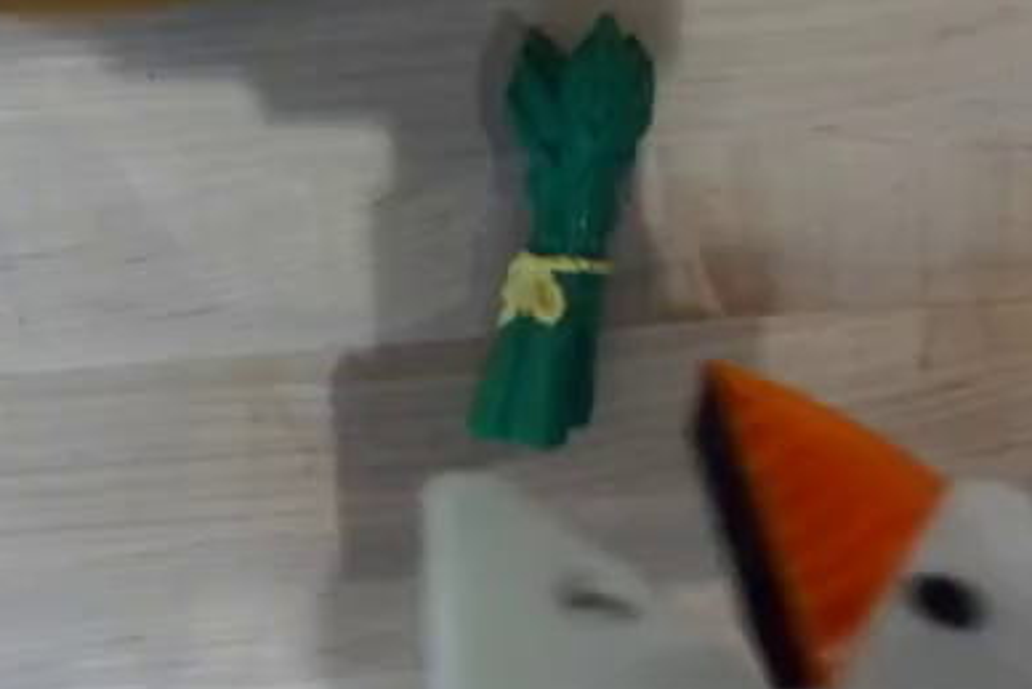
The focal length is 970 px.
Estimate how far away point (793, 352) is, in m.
0.26
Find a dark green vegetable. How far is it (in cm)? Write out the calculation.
Position in the image: (557, 243)
Edges: (540, 449), (587, 28)
Size in the image = √((587 − 540)² + (449 − 28)²) = 424 px
Actual size ≈ 9.6 cm
Depth = focal length × actual size / size in the image = 970 × 9.6 / 424 = 22.0 cm
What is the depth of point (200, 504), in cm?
24.7
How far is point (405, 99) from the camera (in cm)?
23.1
